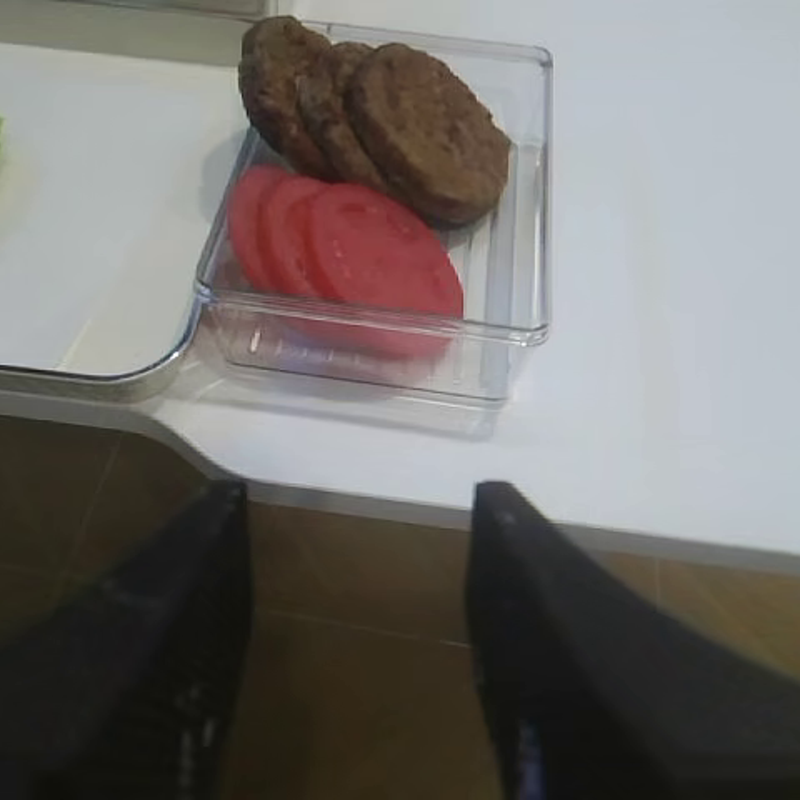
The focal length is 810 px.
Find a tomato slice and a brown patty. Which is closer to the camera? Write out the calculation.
Tomato slice: pixel (262, 179), depth ≈ 33.4 cm
Brown patty: pixel (435, 142), depth ≈ 37.5 cm
Depths: 33.4 < 37.5
Closer to the camera: tomato slice
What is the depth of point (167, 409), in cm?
32.3
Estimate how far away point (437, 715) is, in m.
1.113
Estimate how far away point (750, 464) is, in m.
0.322
